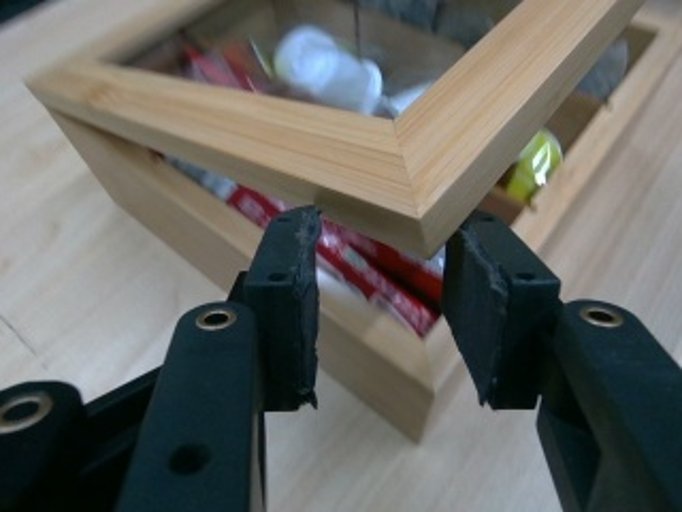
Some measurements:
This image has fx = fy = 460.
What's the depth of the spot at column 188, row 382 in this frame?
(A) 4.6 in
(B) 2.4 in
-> B
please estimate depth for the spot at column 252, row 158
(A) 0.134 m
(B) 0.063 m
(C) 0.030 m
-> A
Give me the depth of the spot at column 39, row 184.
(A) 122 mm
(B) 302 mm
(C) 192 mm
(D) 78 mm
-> B
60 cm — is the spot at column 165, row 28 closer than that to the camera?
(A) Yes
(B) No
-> A
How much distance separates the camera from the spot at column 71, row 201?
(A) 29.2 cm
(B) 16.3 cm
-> A
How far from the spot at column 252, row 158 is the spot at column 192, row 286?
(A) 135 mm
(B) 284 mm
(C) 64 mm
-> A
